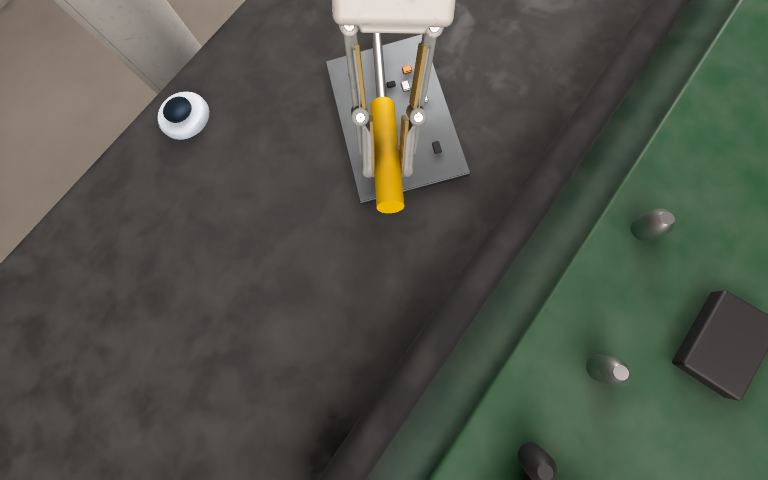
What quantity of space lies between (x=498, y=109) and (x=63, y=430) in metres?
0.60

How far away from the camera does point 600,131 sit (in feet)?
1.23

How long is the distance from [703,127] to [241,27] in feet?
1.87

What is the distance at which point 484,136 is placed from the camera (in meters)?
0.42

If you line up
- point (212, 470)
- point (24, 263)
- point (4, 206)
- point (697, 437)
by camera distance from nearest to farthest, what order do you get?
1. point (697, 437)
2. point (212, 470)
3. point (24, 263)
4. point (4, 206)

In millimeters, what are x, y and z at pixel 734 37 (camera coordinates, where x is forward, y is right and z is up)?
(399, 386, 223)

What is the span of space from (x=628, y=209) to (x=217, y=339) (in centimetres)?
45.0

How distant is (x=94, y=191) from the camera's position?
0.46 m

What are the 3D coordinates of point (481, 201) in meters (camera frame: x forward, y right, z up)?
(0.404, 0.109, 0.043)

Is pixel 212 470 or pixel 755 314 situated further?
pixel 212 470

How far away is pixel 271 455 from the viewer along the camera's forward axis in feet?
1.18

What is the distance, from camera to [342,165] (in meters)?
0.43

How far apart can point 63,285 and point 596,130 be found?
2.033 feet

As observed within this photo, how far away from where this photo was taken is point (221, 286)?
0.41 meters

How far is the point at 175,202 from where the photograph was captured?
0.44 metres

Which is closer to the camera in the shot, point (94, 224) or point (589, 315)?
point (589, 315)

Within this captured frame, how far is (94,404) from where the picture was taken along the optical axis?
38.8 centimetres

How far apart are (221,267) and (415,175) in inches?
9.65

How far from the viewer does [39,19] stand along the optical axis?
1.53 meters

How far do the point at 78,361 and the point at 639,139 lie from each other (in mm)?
663

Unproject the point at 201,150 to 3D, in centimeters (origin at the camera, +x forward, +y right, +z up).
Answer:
(45.5, -22.9, 11.3)

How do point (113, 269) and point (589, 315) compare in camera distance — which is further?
point (113, 269)

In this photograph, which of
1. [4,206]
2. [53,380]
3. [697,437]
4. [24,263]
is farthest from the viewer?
[4,206]
